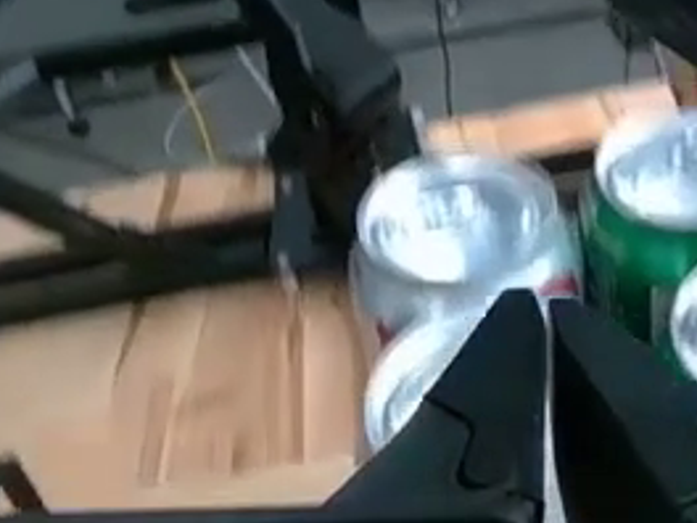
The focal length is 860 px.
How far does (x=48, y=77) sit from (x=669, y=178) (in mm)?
919

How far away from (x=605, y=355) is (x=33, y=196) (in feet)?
2.002

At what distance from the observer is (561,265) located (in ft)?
0.713

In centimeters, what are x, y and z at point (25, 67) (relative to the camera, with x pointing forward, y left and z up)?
(100.8, 35.8, 22.0)

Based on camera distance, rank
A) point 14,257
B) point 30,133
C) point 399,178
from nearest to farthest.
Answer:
point 399,178, point 14,257, point 30,133

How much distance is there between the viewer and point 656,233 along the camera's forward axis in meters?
0.211

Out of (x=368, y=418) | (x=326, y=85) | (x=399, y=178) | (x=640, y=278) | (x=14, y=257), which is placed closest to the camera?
(x=368, y=418)

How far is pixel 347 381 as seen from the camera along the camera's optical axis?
1.871ft

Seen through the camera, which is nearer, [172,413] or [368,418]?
[368,418]

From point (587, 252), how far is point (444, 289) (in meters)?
0.047

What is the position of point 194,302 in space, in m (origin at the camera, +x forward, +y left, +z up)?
(0.671, 0.112, -0.029)

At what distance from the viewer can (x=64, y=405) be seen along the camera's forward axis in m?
0.613

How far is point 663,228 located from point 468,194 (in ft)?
0.182

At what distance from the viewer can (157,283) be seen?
68.0 centimetres

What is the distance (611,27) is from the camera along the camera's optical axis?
2695 millimetres

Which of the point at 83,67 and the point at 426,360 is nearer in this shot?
the point at 426,360

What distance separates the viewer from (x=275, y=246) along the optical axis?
26.09 inches

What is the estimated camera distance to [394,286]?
22.0cm

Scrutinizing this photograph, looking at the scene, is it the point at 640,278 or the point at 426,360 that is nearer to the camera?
the point at 426,360

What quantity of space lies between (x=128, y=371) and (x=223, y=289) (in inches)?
3.61

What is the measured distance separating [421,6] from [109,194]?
2.504m

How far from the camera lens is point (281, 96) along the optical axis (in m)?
0.596

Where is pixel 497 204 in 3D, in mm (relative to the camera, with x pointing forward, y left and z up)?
(231, -41, 15)
